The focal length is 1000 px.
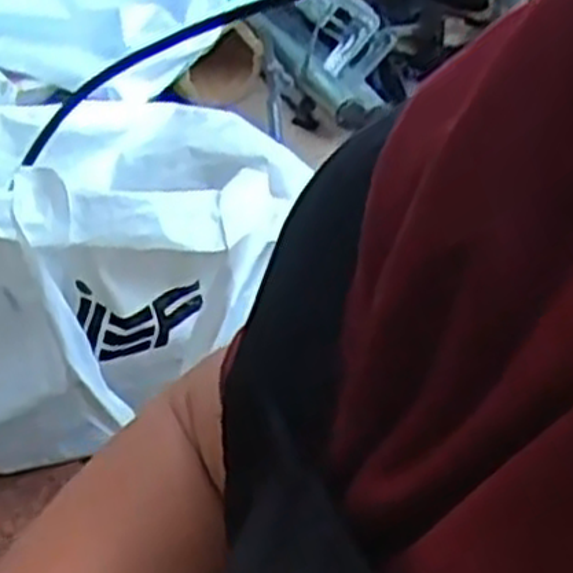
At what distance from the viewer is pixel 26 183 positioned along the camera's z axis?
0.463 metres

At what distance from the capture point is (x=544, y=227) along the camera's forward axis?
224mm

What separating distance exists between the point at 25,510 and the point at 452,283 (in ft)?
1.440

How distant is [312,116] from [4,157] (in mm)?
376

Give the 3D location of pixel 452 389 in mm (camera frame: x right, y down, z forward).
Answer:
(36, 23, 231)

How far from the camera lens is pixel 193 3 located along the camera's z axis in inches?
29.01

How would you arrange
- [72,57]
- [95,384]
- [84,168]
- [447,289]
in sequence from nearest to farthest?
[447,289] → [95,384] → [84,168] → [72,57]

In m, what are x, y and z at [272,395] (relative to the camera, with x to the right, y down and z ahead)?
(-0.004, 0.030, 0.279)

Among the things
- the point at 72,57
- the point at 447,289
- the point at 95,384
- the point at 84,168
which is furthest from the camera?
the point at 72,57

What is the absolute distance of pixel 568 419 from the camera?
0.209 meters

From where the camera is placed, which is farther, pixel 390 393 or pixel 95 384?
pixel 95 384

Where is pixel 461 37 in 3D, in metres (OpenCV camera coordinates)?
(0.165, -0.240, 1.003)

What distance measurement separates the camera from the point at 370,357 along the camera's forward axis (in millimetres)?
244

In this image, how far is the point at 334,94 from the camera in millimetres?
905

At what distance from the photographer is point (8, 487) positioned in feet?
1.991

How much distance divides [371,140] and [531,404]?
0.106 m

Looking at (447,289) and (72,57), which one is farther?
(72,57)

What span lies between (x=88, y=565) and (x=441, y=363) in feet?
0.507

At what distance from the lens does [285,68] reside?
0.871 meters

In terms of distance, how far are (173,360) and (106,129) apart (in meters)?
0.156

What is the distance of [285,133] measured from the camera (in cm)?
88.2

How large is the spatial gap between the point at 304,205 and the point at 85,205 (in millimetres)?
190
